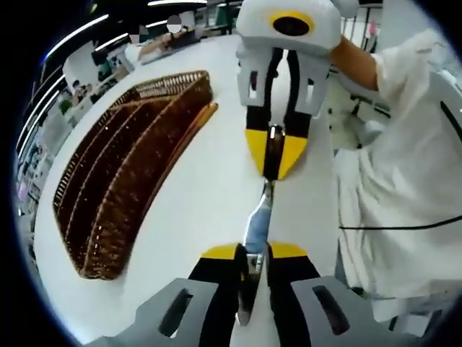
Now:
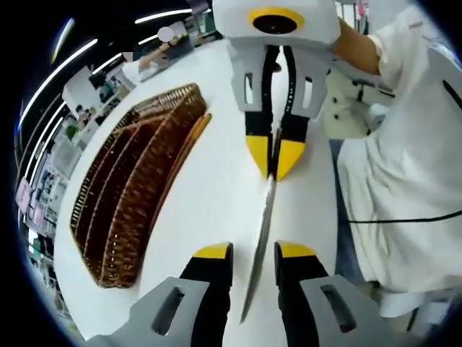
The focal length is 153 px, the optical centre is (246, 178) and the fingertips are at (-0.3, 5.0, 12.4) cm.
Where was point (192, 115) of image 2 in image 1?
[199, 101]
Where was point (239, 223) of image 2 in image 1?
[234, 219]
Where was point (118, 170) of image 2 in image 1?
[111, 148]
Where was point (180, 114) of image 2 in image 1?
[187, 98]
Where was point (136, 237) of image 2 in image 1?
[125, 223]
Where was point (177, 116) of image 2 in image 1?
[184, 99]
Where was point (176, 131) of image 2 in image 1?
[181, 115]
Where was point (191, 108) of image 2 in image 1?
[199, 95]
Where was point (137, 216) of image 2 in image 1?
[129, 200]
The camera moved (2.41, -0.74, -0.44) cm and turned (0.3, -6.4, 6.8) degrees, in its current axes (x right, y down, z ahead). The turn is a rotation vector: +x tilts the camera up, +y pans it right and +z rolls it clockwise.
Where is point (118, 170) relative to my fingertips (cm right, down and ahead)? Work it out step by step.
Same point in image 1: (111, 148)
Lens distortion: large, but it has little effect on this depth
Corrected for the turn = (111, 148) rotated by (-0.3, 6.4, -6.8) degrees = (137, 165)
Shift in x = 137 − 118 = 19 px
Pixels from centre = 137 − 246 = -109 px
Depth = (focal length × move right − pixels from centre × move ahead) / shift = (153 × 2.41 − (-109) × (-0.44)) / 19 = (368.73 − 47.96) / 19 = 320.77 / 19 = 16.9 cm
Right of the camera ≈ -19.3 cm
Down from the camera ≈ -1.1 cm
From the fingertips = (right, down, depth) − fingertips = (-19.3, -1.1, 16.9) − (-0.3, 5.0, 12.4) = (-19.0, -6.1, 4.5) cm
Between the fingers? no
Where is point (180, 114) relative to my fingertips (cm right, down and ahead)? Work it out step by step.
Same point in image 1: (187, 98)
Lens distortion: large, but it has little effect on this depth
Corrected for the turn = (187, 98) rotated by (-0.3, 6.4, -6.8) degrees = (197, 108)
Shift in x = 197 − 180 = 17 px
Pixels from centre = 197 − 246 = -49 px
Depth = (focal length × move right − pixels from centre × move ahead) / shift = (153 × 2.41 − (-49) × (-0.44)) / 17 = (368.73 − 21.56) / 17 = 347.17 / 17 = 20.4 cm
Right of the camera ≈ -10.2 cm
Down from the camera ≈ -9.8 cm
From the fingertips = (right, down, depth) − fingertips = (-10.2, -9.8, 20.4) − (-0.3, 5.0, 12.4) = (-9.9, -14.8, 8.0) cm
Between the fingers? no
